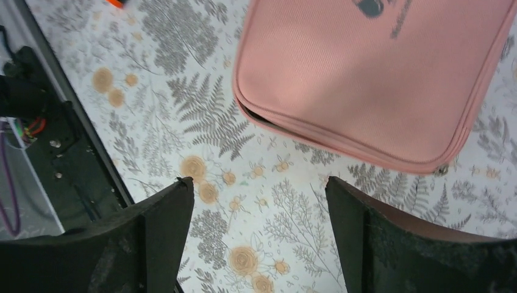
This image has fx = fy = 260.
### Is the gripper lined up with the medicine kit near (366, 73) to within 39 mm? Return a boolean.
False

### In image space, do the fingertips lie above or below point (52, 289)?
Above.

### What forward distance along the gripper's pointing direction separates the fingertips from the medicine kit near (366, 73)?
Roughly 11.9 cm.

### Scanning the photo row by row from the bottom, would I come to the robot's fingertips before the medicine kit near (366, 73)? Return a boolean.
True.

